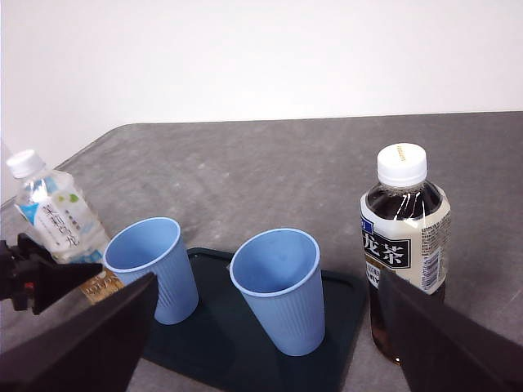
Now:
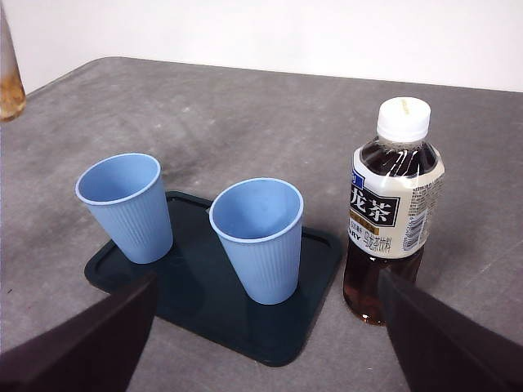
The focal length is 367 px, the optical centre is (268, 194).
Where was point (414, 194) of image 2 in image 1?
[424, 235]
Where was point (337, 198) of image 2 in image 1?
[354, 237]
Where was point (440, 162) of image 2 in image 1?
[444, 201]
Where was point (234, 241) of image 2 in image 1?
[256, 296]
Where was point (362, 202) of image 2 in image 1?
[375, 246]
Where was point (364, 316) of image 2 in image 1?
[397, 359]
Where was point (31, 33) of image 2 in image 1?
[54, 111]
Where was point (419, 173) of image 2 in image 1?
[425, 214]
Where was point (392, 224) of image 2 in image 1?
[408, 266]
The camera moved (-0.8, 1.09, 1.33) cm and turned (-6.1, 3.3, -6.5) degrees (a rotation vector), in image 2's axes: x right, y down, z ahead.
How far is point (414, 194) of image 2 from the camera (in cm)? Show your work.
In image 1: (424, 235)
Lens distortion: small
With the camera's turn undone = (424, 235) rotated by (6.1, -3.3, 6.5) degrees = (395, 211)
Parallax in x = 395 - 414 = -19 px
Pixels from centre = 395 - 268 = 127 px
Depth = (focal length × move right - pixels from centre × move ahead) / parallax = (367 × (-0.8) - 127 × 1.33) / (-19) = (-293.6 - 168.91) / (-19) = -462.51 / (-19) = 24.3 cm
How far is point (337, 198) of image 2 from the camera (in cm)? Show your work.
In image 1: (354, 237)
Lens distortion: small
With the camera's turn undone = (354, 237) rotated by (6.1, -3.3, 6.5) degrees = (328, 206)
Parallax in x = 328 - 337 = -9 px, too small to triangulate
Estimated depth ≈ 47.5 cm
